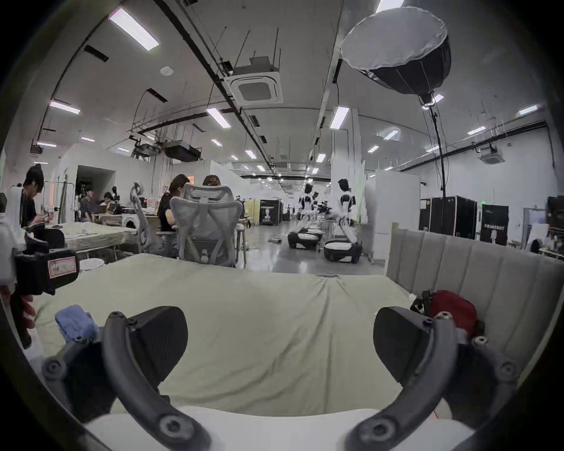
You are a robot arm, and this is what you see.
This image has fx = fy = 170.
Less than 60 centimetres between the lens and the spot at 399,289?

Nope.

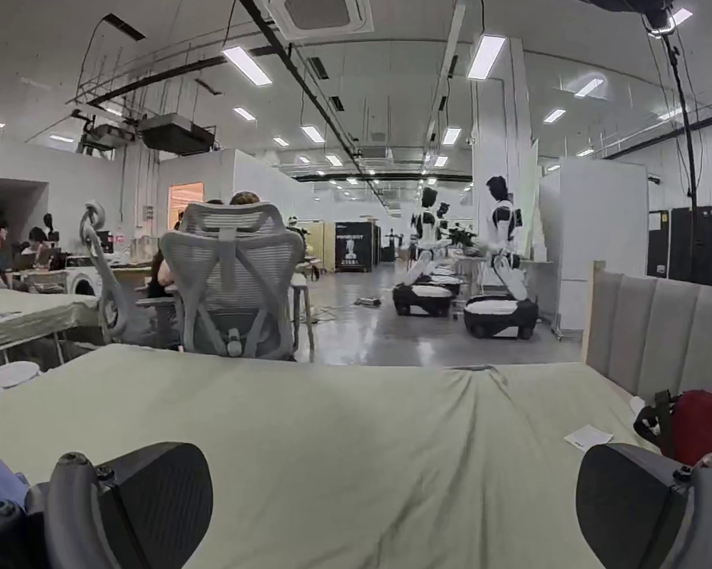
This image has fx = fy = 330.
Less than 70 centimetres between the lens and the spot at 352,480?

Yep.

